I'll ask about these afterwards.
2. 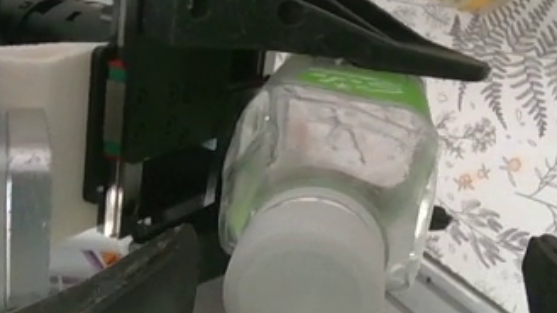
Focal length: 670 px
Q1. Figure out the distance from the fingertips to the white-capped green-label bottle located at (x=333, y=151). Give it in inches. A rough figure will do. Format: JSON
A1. {"estimate_in": 1}

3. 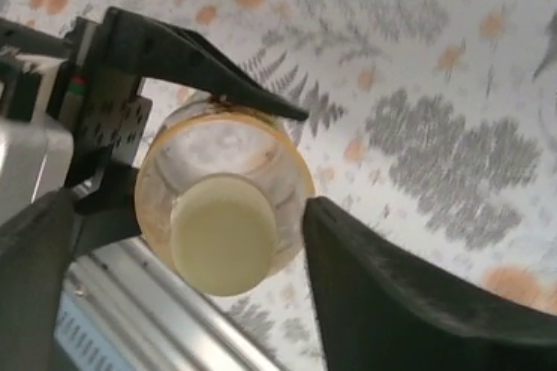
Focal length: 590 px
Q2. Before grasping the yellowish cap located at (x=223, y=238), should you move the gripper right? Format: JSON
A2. {"estimate": true}

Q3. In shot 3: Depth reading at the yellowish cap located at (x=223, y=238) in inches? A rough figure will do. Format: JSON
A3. {"estimate_in": 6}

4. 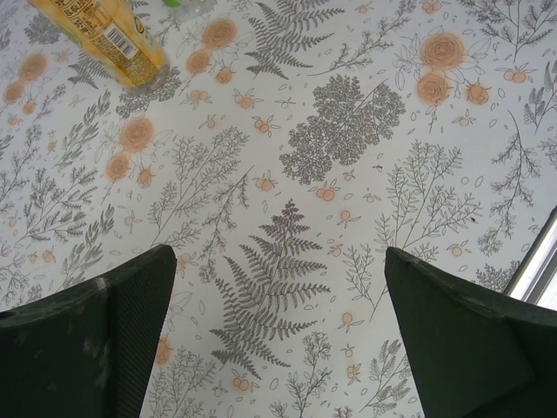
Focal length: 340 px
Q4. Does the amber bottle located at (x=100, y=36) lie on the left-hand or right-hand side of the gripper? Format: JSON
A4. {"estimate": "left"}

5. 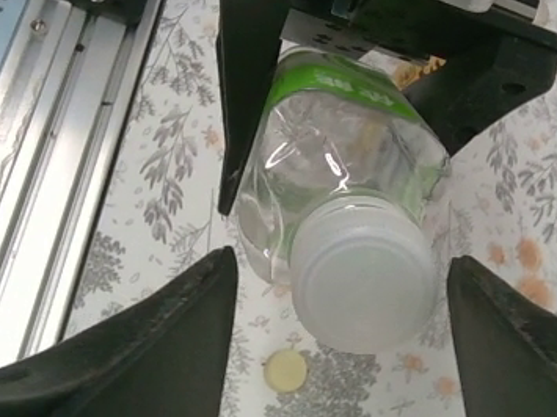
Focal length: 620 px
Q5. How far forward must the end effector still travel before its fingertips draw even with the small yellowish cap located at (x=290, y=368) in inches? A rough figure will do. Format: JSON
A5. {"estimate_in": 4}

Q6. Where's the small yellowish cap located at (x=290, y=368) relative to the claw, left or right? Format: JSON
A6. {"estimate": "left"}

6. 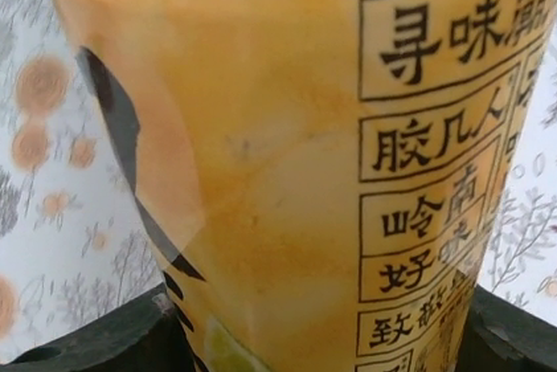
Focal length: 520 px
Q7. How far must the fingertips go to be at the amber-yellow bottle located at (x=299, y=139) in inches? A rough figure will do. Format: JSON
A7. {"estimate_in": 4}

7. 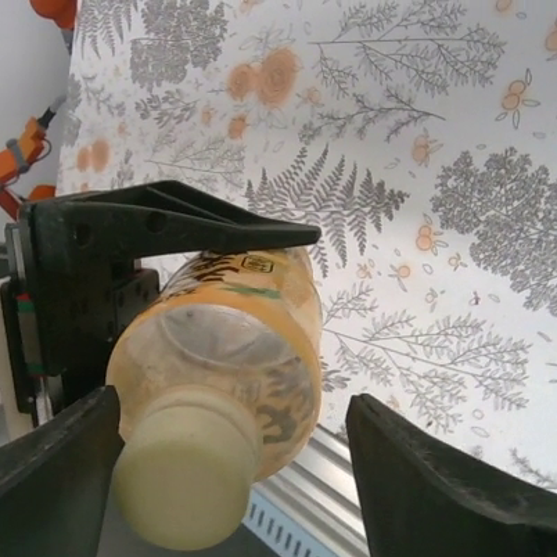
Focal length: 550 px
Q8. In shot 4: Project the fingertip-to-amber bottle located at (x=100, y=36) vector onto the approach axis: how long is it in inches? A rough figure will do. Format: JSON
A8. {"estimate_in": 9}

